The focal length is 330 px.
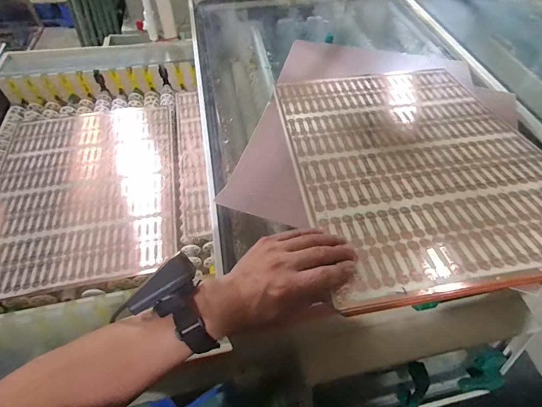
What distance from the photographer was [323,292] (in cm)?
33.5

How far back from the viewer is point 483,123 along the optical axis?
1.853 feet

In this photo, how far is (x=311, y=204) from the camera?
1.454ft

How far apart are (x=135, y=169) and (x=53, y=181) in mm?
172

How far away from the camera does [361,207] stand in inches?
16.96

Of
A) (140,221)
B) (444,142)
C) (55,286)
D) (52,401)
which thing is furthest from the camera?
(140,221)

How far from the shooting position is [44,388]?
1.023ft

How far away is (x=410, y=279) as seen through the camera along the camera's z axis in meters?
0.344

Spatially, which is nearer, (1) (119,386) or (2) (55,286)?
(1) (119,386)

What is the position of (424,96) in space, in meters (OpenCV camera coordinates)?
(0.310, -0.215, 0.640)

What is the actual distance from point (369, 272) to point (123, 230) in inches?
20.97

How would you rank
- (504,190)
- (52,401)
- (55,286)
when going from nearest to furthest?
1. (52,401)
2. (504,190)
3. (55,286)

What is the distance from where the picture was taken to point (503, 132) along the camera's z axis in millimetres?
541

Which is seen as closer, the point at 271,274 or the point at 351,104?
the point at 271,274

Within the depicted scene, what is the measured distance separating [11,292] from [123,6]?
87.35 inches

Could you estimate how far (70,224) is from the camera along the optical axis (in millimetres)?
697

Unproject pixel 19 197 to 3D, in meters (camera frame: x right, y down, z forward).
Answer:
(-0.540, -0.014, 0.740)

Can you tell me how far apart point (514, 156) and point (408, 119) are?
178 mm

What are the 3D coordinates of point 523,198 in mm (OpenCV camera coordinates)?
(340, -7, 420)

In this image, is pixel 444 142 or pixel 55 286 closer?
pixel 444 142

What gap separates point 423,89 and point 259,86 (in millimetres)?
439

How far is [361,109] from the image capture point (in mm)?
607

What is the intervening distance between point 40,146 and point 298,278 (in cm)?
81.5
